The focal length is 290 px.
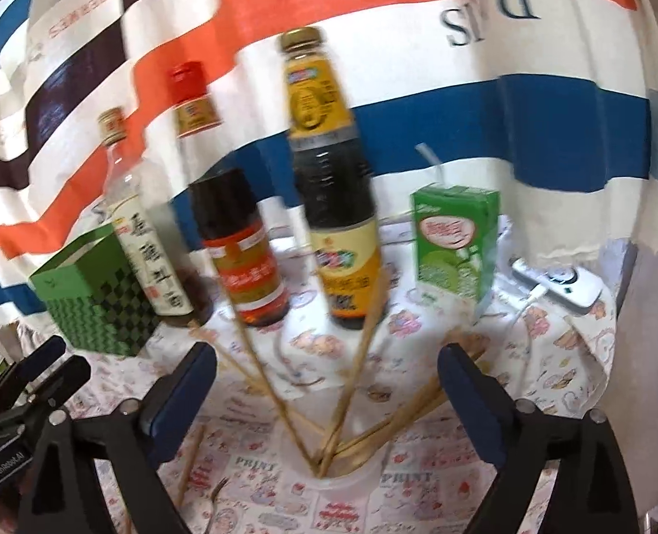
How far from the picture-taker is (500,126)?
17.1 cm

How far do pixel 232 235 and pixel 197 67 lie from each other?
14.9 centimetres

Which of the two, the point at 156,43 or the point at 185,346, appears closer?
the point at 156,43

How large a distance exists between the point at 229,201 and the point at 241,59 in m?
0.119

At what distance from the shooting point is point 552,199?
0.124 metres

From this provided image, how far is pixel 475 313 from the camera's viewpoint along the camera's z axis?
0.217 metres

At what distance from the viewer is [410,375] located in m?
0.244

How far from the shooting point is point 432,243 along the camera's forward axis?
0.728ft

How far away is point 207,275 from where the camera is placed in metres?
0.310

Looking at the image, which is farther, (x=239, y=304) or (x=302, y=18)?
(x=239, y=304)

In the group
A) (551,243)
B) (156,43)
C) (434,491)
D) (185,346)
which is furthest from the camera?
(185,346)

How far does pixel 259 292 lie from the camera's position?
10.34 inches

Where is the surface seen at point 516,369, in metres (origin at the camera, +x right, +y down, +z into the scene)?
(0.187, 0.103, 0.234)

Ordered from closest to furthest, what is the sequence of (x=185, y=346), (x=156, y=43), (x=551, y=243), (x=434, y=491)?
(x=551, y=243)
(x=156, y=43)
(x=434, y=491)
(x=185, y=346)

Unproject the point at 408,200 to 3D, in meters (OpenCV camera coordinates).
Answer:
(0.070, -0.059, 0.245)

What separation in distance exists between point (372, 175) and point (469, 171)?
0.084 metres

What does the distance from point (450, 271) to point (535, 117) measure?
13.7 centimetres

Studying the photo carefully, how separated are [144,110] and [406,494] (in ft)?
1.494

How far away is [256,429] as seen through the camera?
326mm

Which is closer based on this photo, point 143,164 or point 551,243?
point 551,243

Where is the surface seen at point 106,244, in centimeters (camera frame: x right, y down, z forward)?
(-23.9, -2.3, 24.6)

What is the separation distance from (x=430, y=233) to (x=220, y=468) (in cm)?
34.9

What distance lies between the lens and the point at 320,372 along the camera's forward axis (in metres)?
0.261
